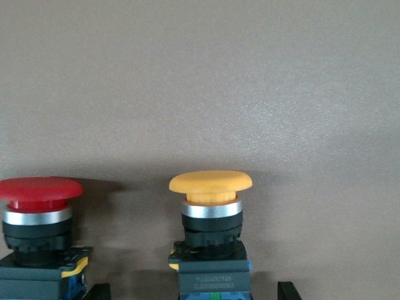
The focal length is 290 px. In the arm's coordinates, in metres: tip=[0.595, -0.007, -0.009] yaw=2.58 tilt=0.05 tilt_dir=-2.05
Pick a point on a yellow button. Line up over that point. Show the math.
Yellow button: pixel (210, 249)
Spot straight below the gripper: (194, 289)
Offset right in the picture ≈ 0.011 m
Offset up in the picture ≈ 0.030 m
Picture right, in the arm's axes = (cos(yaw), sin(yaw)) = (cos(2.58), sin(2.58)) = (-0.846, 0.533)
Picture up, in the arm's axes = (-sin(yaw), cos(yaw)) = (-0.533, -0.846)
Move = offset right * picture right + offset up * picture up = 0.011 * (-0.846, 0.533) + 0.030 * (-0.533, -0.846) = (-0.025, -0.020) m
New position = tip + move = (0.595, -0.007) + (-0.025, -0.020) = (0.570, -0.027) m
Distance to move = sqrt((-0.025)^2 + (-0.020)^2) = 0.032 m
Lined up to begin with (within 0.02 m)? 0.032 >= 0.02, so no
